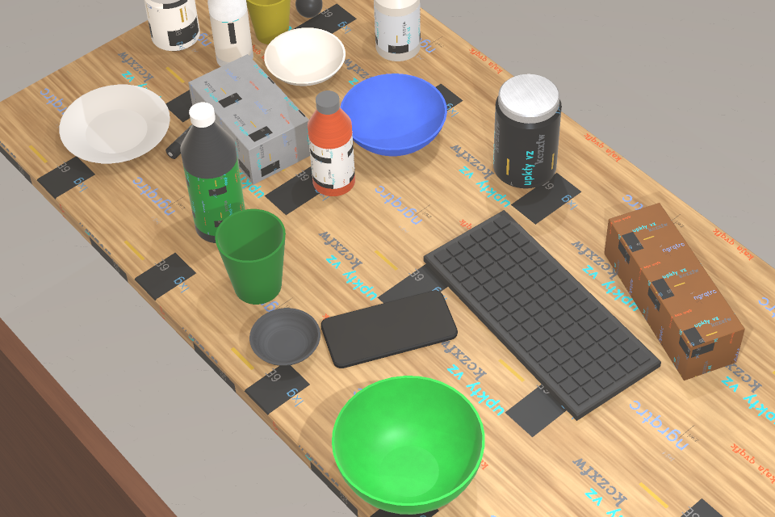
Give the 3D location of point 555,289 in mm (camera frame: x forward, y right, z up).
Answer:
(1867, 207, -38)

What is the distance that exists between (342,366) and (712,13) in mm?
1652

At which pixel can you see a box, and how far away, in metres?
(254,117), 2.001 metres

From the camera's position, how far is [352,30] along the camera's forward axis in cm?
220.4

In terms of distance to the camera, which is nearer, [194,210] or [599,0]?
[194,210]

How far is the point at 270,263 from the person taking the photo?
5.976ft

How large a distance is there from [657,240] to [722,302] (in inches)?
4.63

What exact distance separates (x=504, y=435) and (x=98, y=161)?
2.222ft

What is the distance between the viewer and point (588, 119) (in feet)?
9.727

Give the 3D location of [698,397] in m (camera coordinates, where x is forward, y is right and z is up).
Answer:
(1.781, 0.367, -0.163)

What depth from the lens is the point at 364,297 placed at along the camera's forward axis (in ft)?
6.198

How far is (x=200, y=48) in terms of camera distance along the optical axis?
2.189m

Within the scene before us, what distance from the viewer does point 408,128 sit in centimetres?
206.9

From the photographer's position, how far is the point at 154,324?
105.28 inches

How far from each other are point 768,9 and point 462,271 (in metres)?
1.542

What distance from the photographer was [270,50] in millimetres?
2150

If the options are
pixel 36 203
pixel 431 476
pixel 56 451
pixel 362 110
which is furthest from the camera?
pixel 36 203

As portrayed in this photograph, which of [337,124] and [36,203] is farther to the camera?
[36,203]
